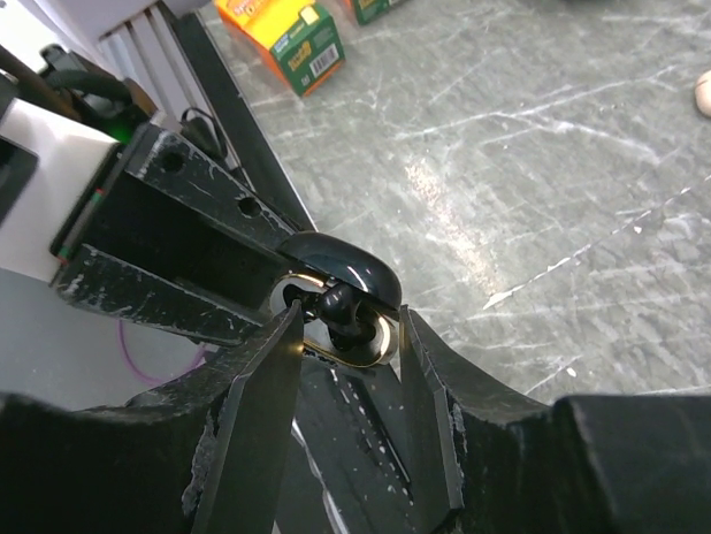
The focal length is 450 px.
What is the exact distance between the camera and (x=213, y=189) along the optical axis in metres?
0.17

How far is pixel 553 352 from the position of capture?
390 millimetres

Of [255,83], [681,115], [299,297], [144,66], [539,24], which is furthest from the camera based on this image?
[144,66]

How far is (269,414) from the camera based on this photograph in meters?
0.10

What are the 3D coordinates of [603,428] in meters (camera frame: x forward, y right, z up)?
(0.032, 0.018, -0.011)

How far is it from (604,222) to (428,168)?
0.17 metres

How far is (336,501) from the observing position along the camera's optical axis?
39.6 cm

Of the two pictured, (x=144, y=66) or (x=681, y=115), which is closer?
(x=681, y=115)

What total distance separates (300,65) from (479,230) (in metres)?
0.25

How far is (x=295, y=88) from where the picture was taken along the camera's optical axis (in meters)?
0.49

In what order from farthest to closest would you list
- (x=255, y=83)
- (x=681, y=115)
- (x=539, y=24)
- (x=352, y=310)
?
(x=255, y=83), (x=539, y=24), (x=681, y=115), (x=352, y=310)

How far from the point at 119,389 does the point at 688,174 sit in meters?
0.59

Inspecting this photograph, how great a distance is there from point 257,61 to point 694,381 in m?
0.55

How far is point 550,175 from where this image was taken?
0.43m

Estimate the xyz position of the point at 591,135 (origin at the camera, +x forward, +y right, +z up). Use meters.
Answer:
(0.429, 0.229, 0.127)

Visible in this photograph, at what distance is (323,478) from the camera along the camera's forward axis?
40.2cm

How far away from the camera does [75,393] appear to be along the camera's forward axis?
0.47m

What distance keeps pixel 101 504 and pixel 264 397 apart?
5.1 cm

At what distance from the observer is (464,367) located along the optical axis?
0.09 metres

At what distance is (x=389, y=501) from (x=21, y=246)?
343mm

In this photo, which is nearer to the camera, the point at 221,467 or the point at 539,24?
the point at 221,467

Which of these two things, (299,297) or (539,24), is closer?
(299,297)

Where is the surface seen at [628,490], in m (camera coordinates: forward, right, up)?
(0.029, 0.018, -0.015)
